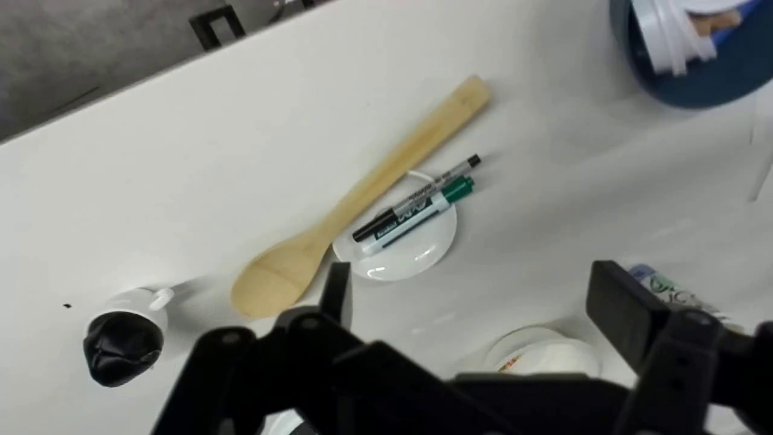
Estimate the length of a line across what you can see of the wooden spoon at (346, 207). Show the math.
Actual span ≈ 29.5 cm
Opposite edges: (242, 312), (477, 77)
Span in the image = √((477 - 242)² + (312 - 77)²) = 332 px
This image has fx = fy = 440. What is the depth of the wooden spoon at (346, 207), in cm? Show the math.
Depth = focal length · actual span / span in the image = 440 · 29.5 / 332 = 39.1 cm
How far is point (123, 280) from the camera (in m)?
0.420
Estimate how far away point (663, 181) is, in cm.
46.3
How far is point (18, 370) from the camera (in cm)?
45.3
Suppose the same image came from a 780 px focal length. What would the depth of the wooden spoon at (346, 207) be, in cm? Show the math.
Depth = focal length · actual span / span in the image = 780 · 29.5 / 332 = 69.3 cm
